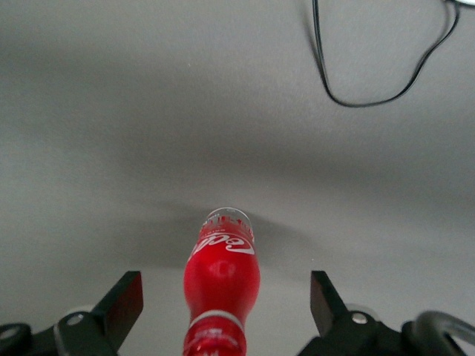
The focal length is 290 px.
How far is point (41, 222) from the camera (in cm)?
28.2
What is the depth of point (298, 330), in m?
0.306
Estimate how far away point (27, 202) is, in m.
0.279
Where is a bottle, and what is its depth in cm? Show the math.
Position in the image: (221, 279)
Opposite edges: (184, 281), (259, 282)
Size in the image = sqrt((259 - 184)^2 + (282 - 281)^2) = 75 px
Physical size: about 4.4 cm
Depth = focal length * physical size / size in the image = 290 * 4.4 / 75 = 17.0 cm
